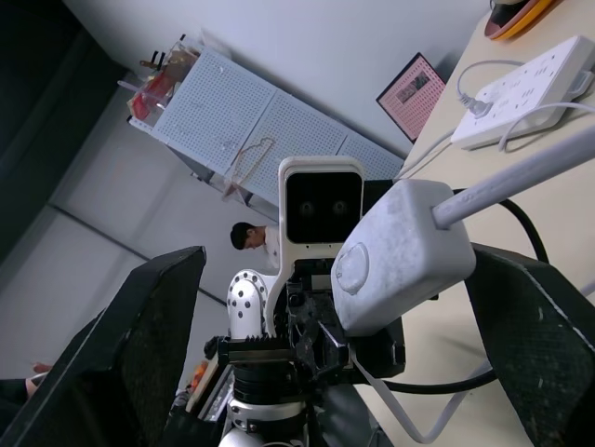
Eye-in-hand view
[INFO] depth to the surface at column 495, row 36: 62.3 cm
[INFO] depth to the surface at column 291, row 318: 16.1 cm
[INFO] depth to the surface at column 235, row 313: 28.7 cm
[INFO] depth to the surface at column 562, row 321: 6.2 cm
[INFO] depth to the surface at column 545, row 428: 6.7 cm
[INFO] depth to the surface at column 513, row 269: 7.4 cm
